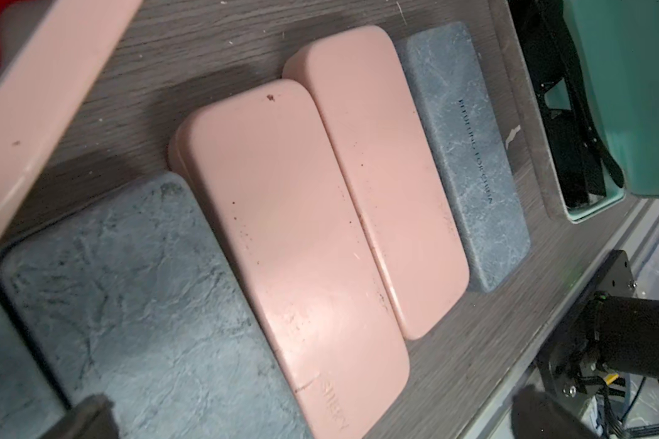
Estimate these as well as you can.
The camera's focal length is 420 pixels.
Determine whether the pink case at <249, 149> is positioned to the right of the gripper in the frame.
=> Nope
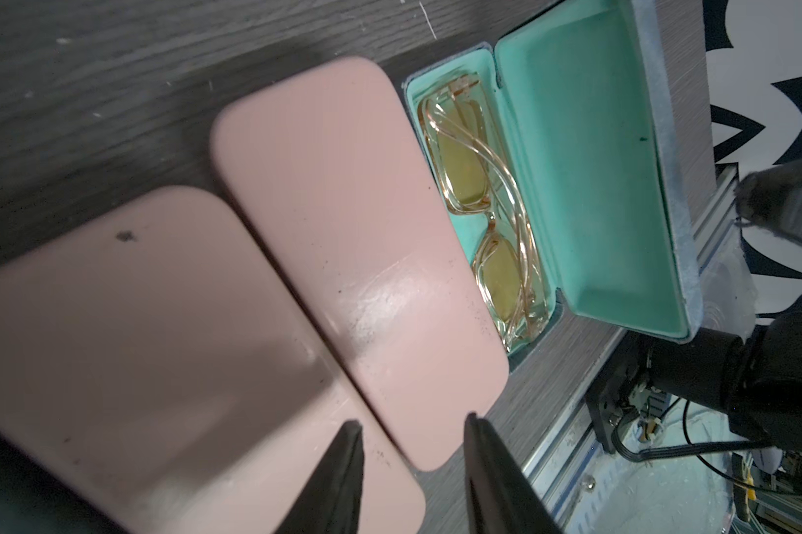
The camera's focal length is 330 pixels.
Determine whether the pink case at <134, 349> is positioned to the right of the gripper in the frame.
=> Nope
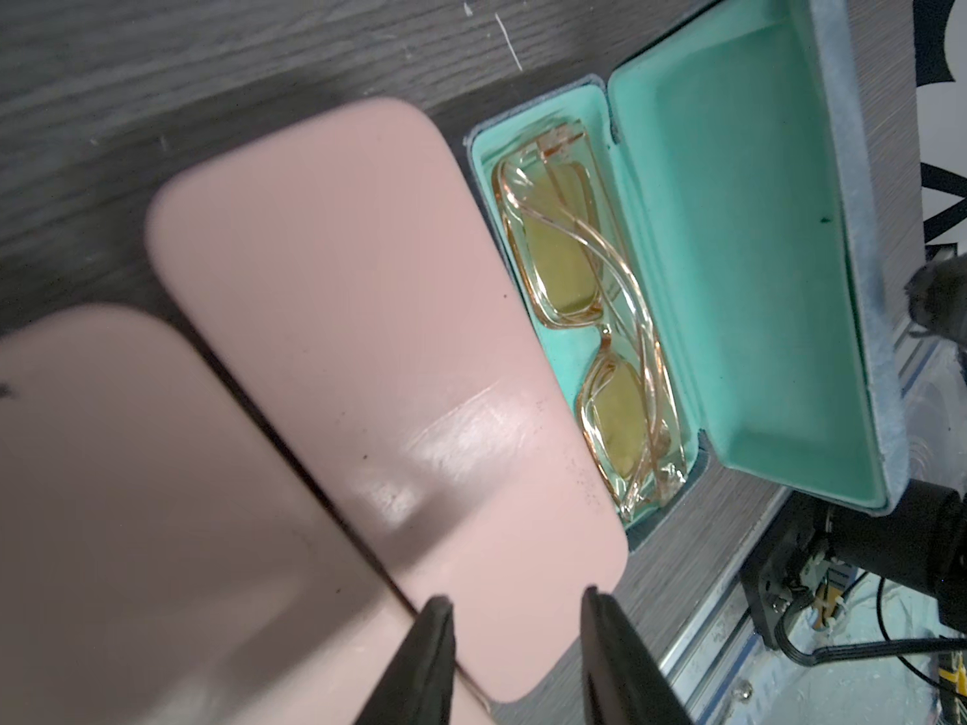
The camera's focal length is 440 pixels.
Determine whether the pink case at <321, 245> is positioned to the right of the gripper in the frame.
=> Nope
